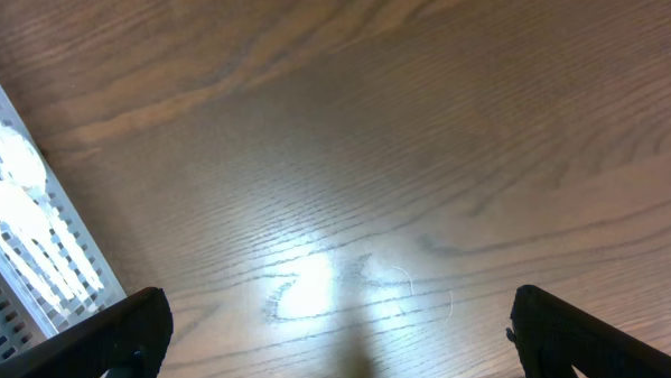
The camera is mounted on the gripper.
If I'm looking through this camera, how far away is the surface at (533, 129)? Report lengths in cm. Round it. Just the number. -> 31
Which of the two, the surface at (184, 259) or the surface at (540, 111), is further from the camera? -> surface at (184, 259)
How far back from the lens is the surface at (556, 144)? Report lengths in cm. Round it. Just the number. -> 31
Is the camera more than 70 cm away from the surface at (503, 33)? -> No
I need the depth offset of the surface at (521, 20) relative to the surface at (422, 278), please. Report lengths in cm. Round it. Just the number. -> -7
